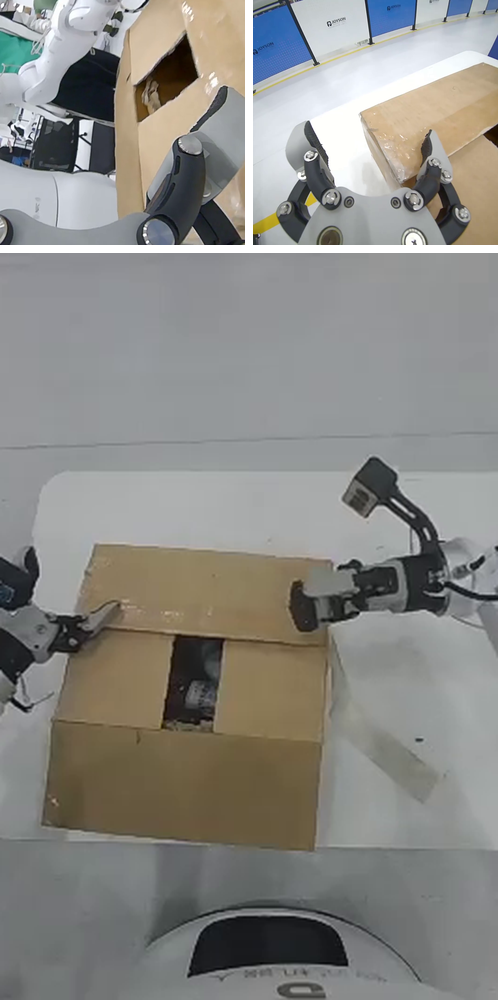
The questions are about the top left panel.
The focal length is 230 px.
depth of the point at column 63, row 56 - 20.2 in.
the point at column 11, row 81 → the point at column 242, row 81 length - 22.3 in.
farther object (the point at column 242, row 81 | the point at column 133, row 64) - The point at column 133, row 64.
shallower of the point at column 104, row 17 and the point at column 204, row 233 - The point at column 204, row 233.
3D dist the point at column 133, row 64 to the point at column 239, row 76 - 7.0 in.
